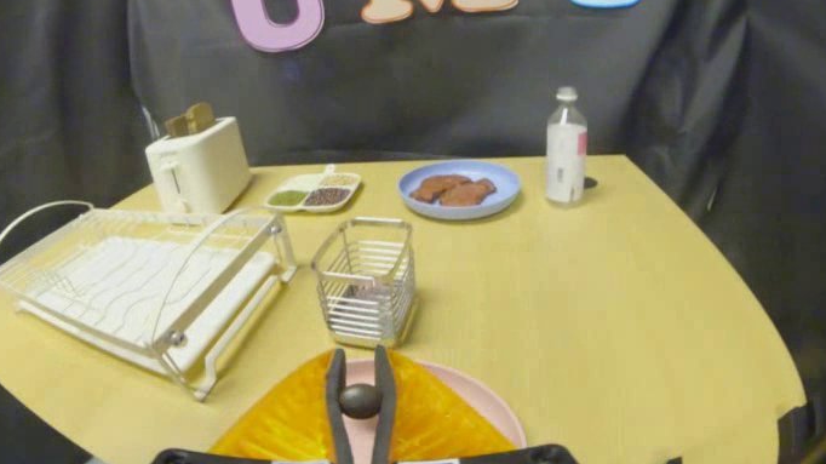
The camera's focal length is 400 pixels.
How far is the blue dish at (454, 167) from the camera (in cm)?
68.8
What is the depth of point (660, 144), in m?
0.721
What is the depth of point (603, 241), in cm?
47.0
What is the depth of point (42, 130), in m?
0.771
